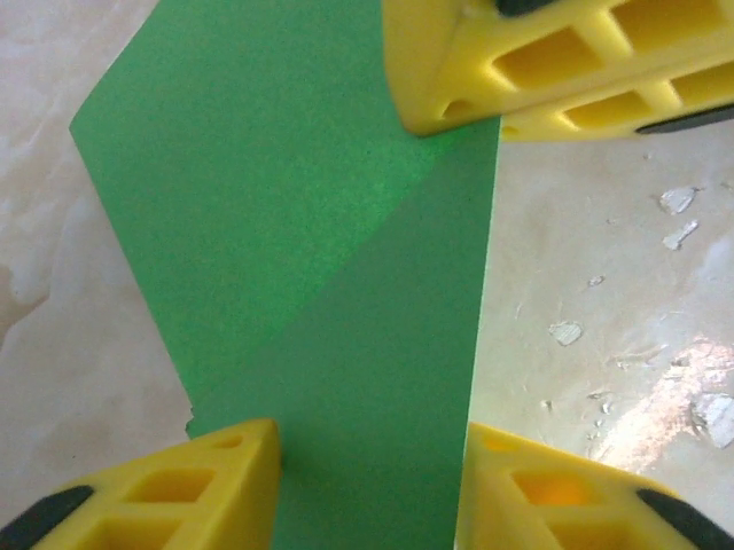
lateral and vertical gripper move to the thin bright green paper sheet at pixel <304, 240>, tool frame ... 1 centimeter to the left; 4 centimeters up
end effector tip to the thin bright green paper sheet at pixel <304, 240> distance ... 4 centimeters
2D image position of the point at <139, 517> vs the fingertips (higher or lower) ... lower
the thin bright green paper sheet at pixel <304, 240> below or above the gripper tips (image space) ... above
